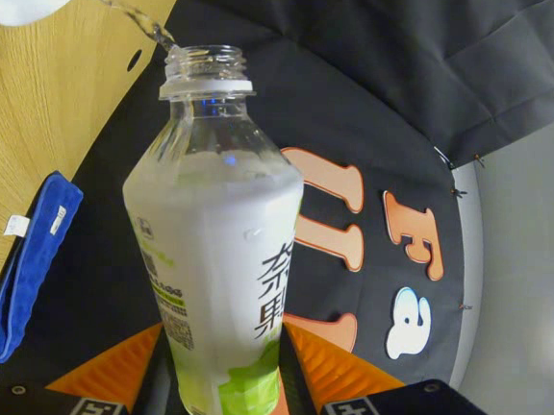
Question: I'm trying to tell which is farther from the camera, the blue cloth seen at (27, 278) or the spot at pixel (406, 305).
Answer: The spot at pixel (406, 305)

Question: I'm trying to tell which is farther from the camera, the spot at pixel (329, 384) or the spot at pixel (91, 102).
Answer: The spot at pixel (91, 102)

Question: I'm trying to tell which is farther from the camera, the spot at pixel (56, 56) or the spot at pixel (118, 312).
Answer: The spot at pixel (118, 312)

